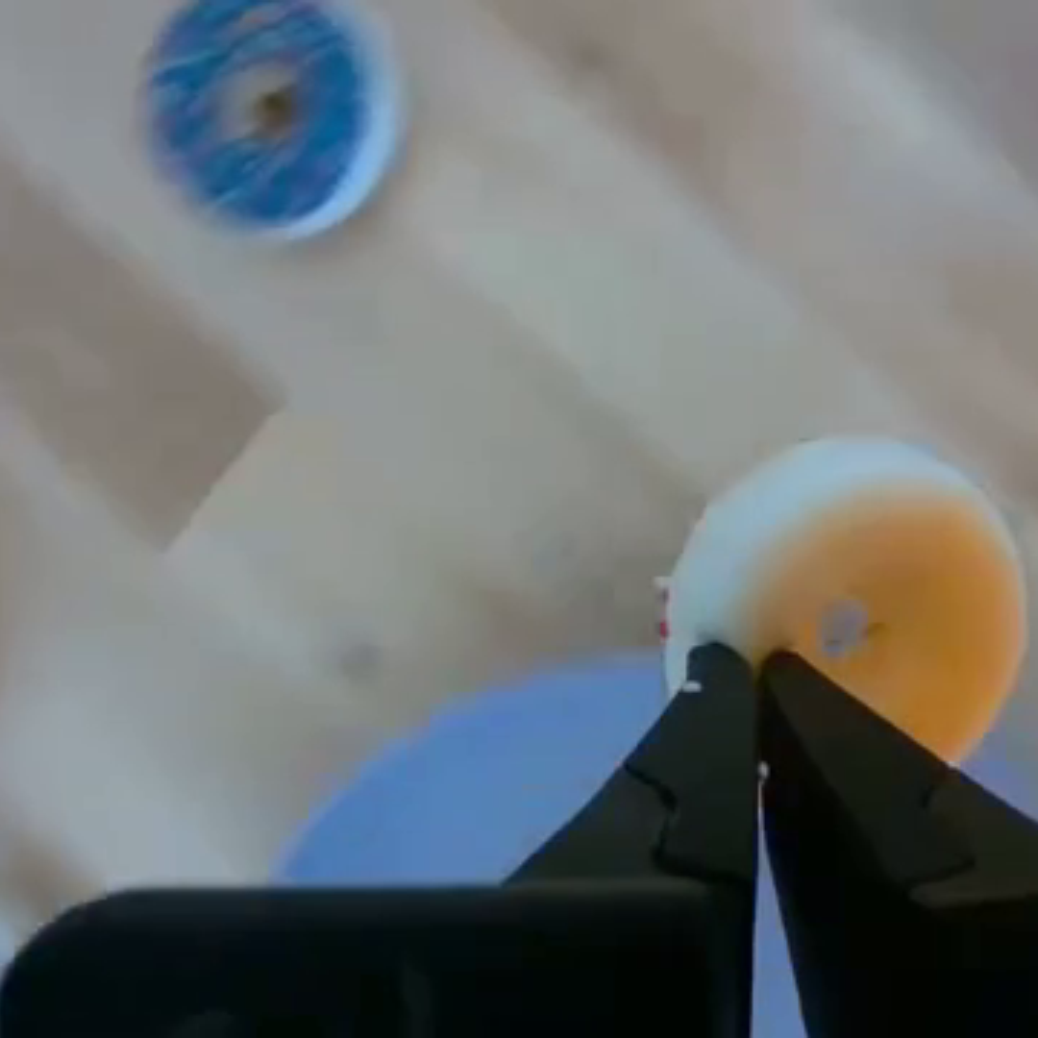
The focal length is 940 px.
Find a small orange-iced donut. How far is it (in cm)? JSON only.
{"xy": [849, 560], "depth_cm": 11.5}
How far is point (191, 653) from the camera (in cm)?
20.9
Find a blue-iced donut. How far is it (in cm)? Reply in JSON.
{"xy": [272, 82], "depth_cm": 17.6}
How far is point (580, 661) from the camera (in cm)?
20.1
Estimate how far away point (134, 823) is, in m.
0.216
